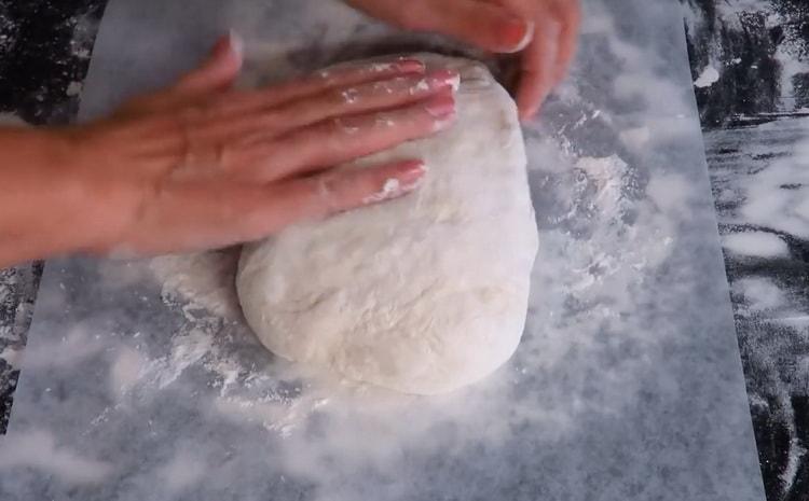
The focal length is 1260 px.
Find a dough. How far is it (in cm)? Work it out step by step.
Position in the image: (412, 262)
Edges: (305, 362), (522, 155)
Size in pixels = √((522 - 305)² + (362 - 155)²) = 300 px
True size ≈ 15.0 cm
Distance = focal length · true size / size in pixels = 1260 · 15.0 / 300 = 63.0 cm
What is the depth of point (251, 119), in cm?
63.9
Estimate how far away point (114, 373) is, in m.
0.656
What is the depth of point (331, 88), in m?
0.650
